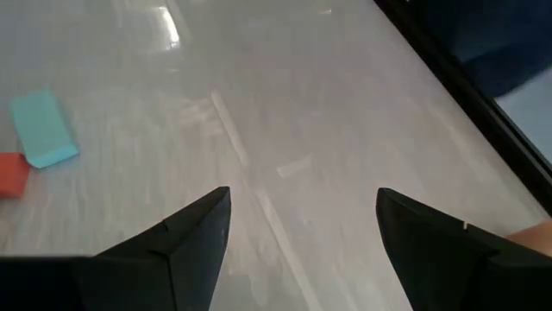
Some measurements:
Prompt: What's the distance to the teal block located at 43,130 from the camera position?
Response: Estimated at 0.215 m.

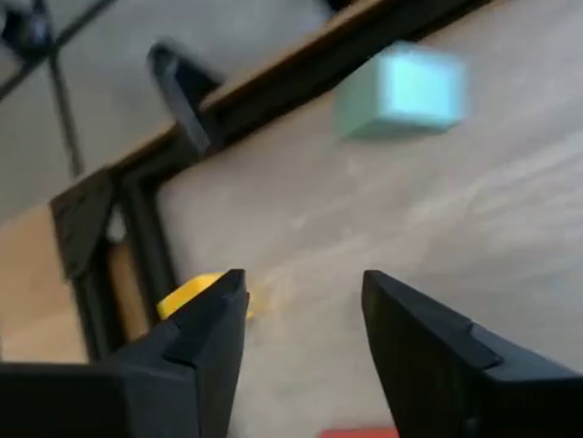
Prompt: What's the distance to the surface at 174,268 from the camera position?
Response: Estimated at 0.242 m.

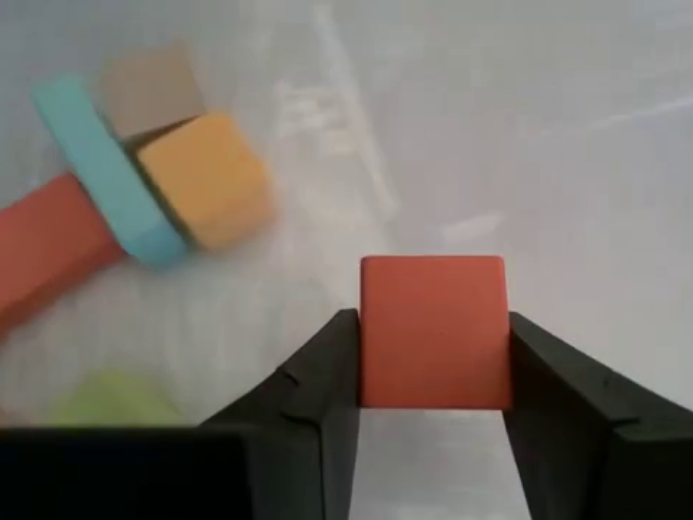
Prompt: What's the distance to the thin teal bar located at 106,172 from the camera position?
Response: Estimated at 0.151 m.

